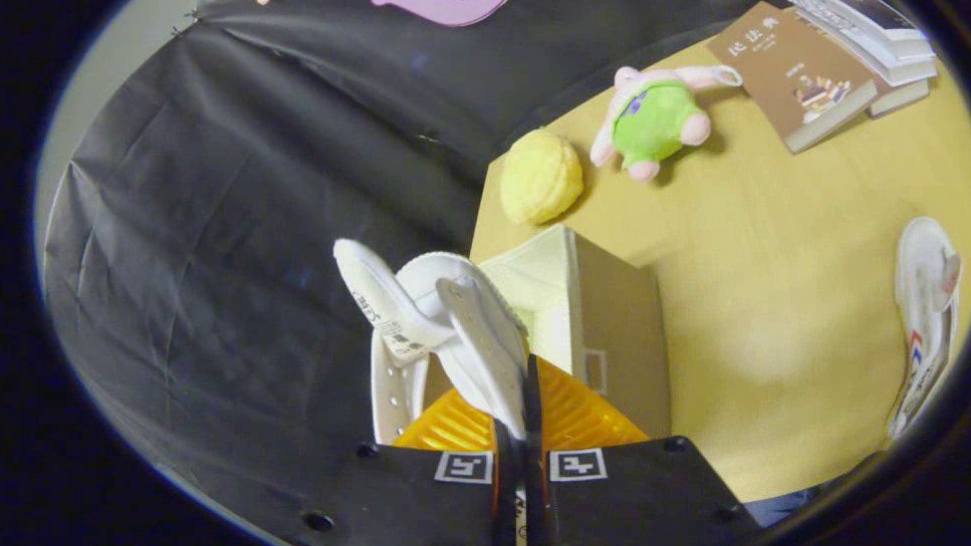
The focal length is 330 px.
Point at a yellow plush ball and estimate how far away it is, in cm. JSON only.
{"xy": [541, 183], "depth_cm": 49.2}
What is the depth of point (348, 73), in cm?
74.6
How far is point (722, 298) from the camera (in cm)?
29.8
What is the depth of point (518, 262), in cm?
32.0
